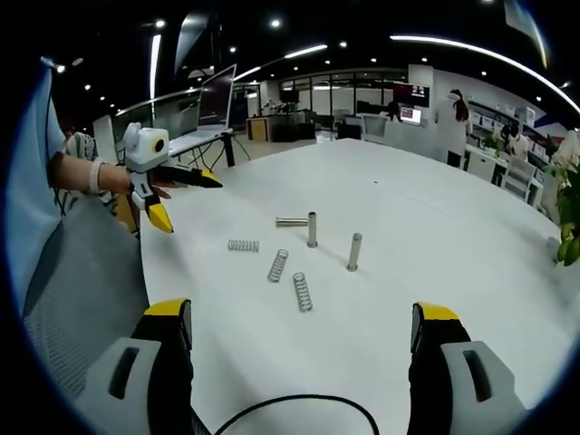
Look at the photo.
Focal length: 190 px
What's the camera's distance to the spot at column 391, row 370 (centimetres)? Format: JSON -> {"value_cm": 13.4}
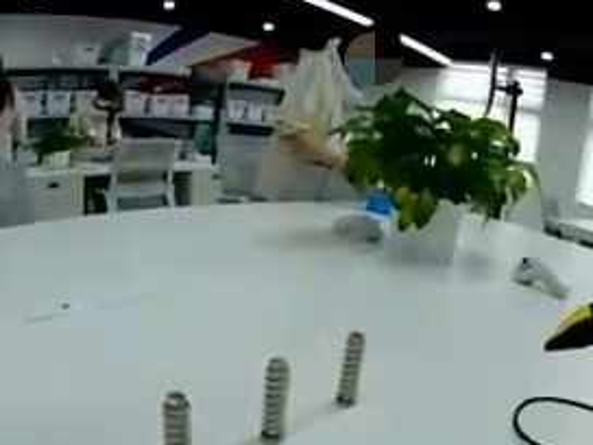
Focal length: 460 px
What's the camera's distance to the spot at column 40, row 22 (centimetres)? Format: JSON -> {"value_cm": 471.9}
